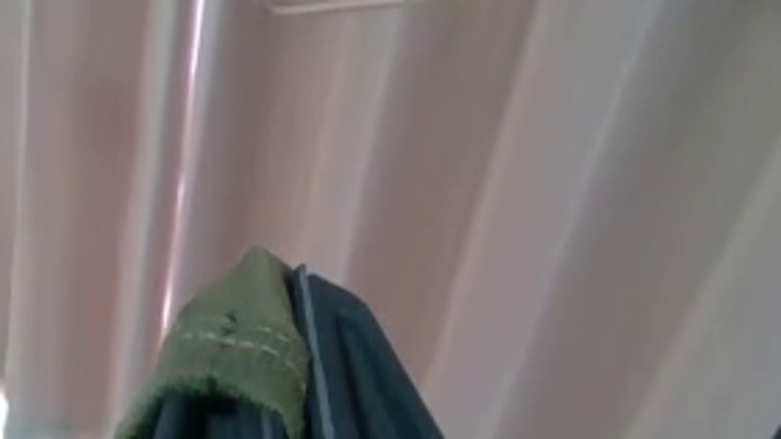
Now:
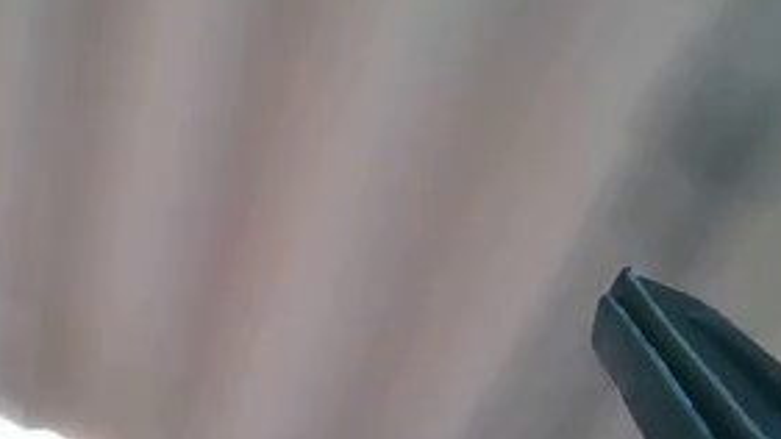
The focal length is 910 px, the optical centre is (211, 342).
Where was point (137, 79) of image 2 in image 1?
[268, 215]
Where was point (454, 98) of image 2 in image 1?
[582, 227]
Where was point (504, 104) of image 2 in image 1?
[634, 232]
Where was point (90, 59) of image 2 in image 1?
[223, 198]
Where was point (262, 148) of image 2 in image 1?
[391, 277]
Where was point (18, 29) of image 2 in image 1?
[155, 172]
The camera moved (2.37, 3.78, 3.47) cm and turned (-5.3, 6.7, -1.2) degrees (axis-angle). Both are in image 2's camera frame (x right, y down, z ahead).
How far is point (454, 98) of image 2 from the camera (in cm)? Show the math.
In image 1: (582, 227)
Lens distortion: small
Corrected for the turn = (582, 227) rotated by (5.3, -6.7, 1.2) degrees = (471, 153)
Shift in y = 153 - 98 = 55 px
Pixels from centre = 153 - 342 = -189 px
Depth = (focal length × move down - pixels from centre × move ahead) / shift = (910 × 3.78 - (-189) × 3.47) / 55 = (3439.8 - (-655.83)) / 55 = 4095.63 / 55 = 74.5 cm
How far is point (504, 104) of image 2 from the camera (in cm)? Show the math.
In image 1: (634, 232)
Lens distortion: small
Corrected for the turn = (634, 232) rotated by (5.3, -6.7, 1.2) degrees = (519, 160)
Shift in y = 160 - 104 = 56 px
Pixels from centre = 160 - 342 = -182 px
Depth = (focal length × move down - pixels from centre × move ahead) / shift = (910 × 3.78 - (-182) × 3.47) / 56 = (3439.8 - (-631.54)) / 56 = 4071.34 / 56 = 72.7 cm
